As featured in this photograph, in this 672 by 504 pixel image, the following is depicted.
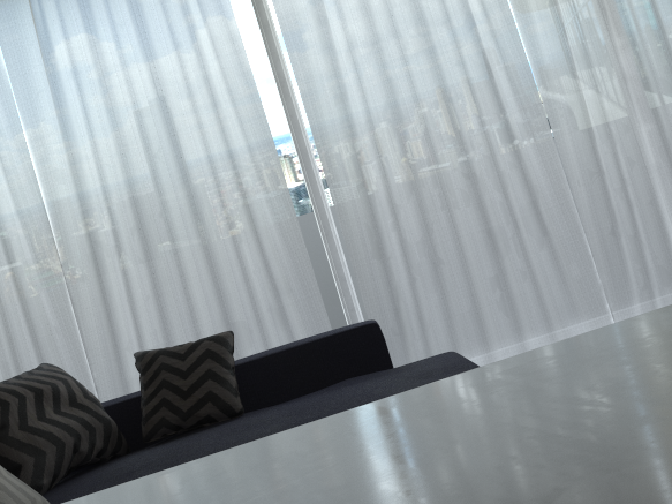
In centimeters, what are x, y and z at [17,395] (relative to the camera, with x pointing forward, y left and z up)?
(384, 116, -51)

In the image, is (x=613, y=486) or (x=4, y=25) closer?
(x=613, y=486)

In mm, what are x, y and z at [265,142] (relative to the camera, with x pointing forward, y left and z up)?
(4855, 336, 524)

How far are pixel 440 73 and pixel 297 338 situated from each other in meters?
1.42

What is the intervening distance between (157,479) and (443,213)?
4261 mm

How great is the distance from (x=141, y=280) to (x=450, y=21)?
6.31 feet

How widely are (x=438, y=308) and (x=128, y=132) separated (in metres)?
1.69

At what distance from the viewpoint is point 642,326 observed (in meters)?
0.64

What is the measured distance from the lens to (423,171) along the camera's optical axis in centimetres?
486

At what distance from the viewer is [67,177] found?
15.9ft

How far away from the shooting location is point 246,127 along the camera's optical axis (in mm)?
4840

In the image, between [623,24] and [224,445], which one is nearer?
[224,445]

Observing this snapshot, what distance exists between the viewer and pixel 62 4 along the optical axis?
4832mm

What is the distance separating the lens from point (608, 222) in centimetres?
485

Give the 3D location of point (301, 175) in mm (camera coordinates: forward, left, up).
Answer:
(4971, 168, 373)

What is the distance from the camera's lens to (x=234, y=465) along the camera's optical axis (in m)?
0.61

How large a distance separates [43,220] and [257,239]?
39.4 inches

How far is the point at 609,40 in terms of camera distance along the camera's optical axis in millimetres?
4838

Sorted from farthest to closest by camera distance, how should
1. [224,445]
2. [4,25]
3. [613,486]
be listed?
[4,25]
[224,445]
[613,486]

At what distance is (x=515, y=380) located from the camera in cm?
60

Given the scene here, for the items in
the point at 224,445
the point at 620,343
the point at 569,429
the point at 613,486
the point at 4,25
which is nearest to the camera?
the point at 613,486

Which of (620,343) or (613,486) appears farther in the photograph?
(620,343)

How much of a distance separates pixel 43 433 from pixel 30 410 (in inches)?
4.6
